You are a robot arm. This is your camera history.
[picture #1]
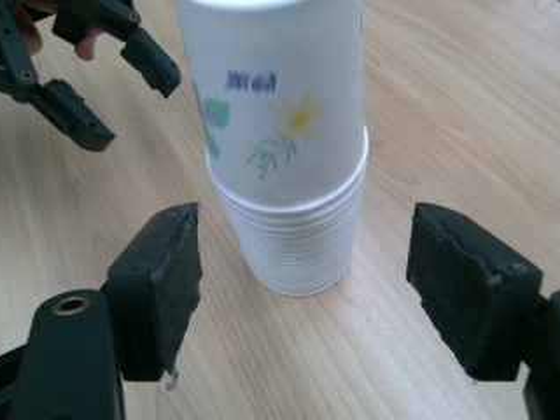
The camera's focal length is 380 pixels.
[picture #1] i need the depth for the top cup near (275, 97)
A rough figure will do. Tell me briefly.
Depth: 11 centimetres.

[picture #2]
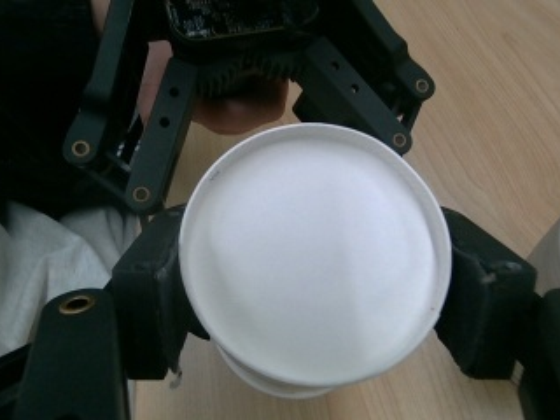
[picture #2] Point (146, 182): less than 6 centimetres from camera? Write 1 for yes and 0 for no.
0

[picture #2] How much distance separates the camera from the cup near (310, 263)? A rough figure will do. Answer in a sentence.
The cup near (310, 263) sits about 8 centimetres away.

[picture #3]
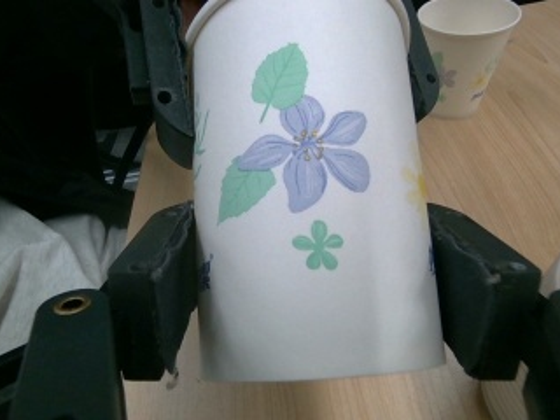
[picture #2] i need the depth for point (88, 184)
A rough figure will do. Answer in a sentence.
It's 33 centimetres away.

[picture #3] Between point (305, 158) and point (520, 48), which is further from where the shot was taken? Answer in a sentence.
Point (520, 48) is farther.

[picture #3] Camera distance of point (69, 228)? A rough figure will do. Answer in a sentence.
It's roughly 31 centimetres from the lens.

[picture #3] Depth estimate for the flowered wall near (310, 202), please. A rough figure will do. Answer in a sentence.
I'd say 7 centimetres.

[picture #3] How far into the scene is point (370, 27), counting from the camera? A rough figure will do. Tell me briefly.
Estimated at 8 centimetres.

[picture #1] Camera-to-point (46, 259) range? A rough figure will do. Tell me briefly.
Around 28 centimetres.

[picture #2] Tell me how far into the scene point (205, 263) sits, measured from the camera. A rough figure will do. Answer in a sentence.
Its depth is about 8 centimetres.

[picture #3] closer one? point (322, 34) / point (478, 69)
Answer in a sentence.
The closer one is point (322, 34).

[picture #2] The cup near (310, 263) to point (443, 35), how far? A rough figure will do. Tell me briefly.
Somewhere around 36 centimetres.

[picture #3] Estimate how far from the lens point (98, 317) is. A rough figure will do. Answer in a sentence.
Point (98, 317) sits about 6 centimetres away.

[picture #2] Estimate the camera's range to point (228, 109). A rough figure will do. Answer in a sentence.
Its depth is about 17 centimetres.

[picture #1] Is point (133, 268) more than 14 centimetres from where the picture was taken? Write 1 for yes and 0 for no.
0

